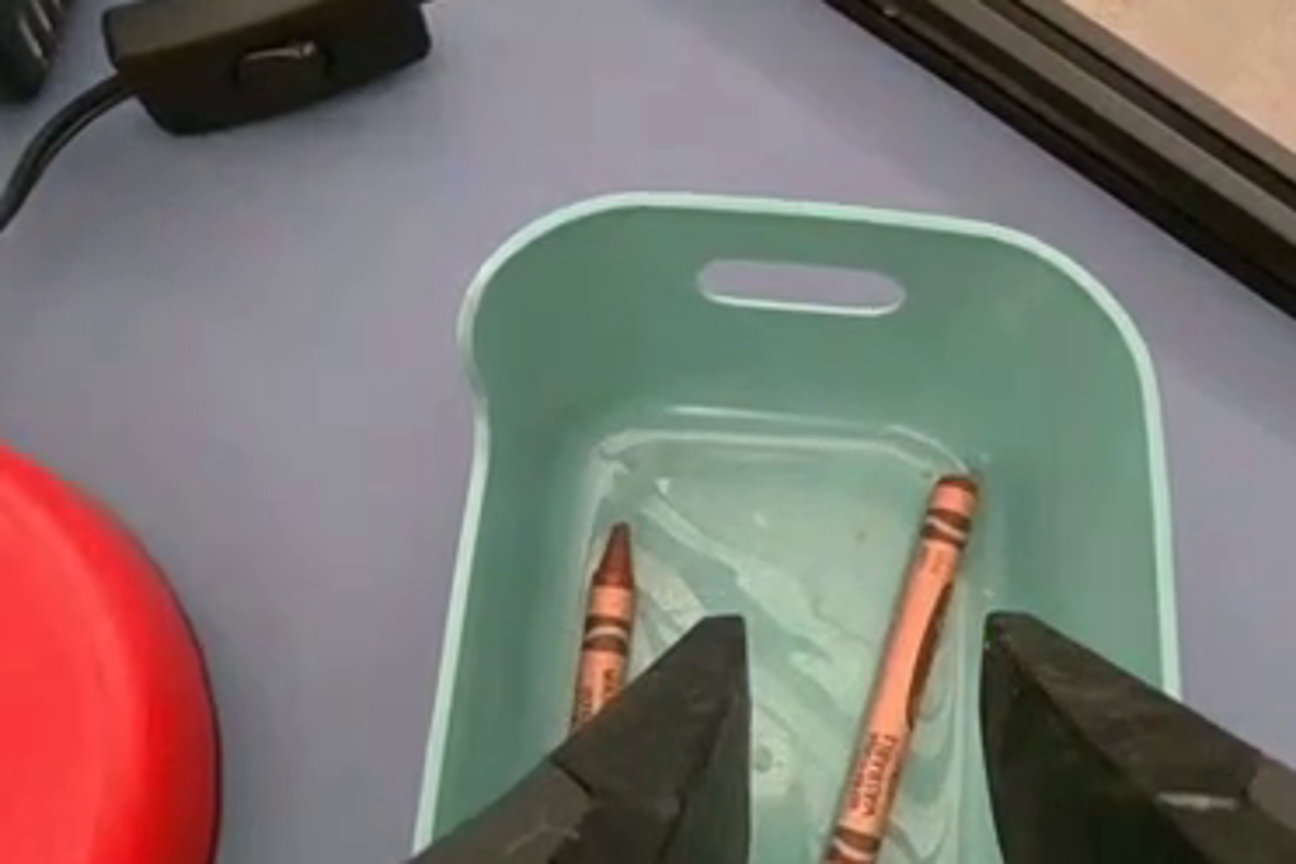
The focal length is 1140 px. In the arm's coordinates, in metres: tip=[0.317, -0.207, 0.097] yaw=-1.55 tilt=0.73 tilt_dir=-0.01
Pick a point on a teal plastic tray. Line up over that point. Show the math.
Teal plastic tray: at (813, 304)
Where the gripper would land: (808, 803)
Error right in the picture ≈ 0.000 m
Error up in the picture ≈ 0.081 m
Picture right, in the arm's axes = (cos(yaw), sin(yaw)) = (cos(-1.55), sin(-1.55)) = (0.021, -1.000)
Picture up, in the arm's axes = (-sin(yaw), cos(yaw)) = (1.000, 0.021)
Move = error right * picture right + error up * picture up = 0.000 * (0.021, -1.000) + 0.081 * (1.000, 0.021) = (0.081, 0.002) m
New position = tip + move = (0.317, -0.207) + (0.081, 0.002) = (0.398, -0.205) m
Length of the move = sqrt(0.081^2 + 0.002^2) = 0.081 m
Lined up before the move (within 0.02 m)? 0.081 >= 0.02, so no
